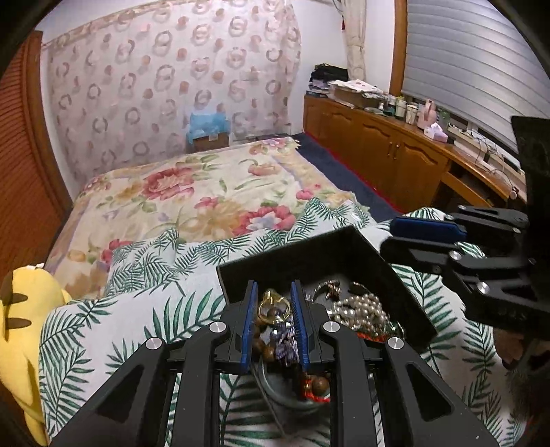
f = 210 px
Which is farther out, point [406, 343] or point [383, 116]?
Point [383, 116].

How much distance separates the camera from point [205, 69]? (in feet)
4.3 ft.

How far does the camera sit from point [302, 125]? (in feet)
6.6 ft.

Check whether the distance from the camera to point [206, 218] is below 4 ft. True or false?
True.

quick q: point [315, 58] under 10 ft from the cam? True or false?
True.

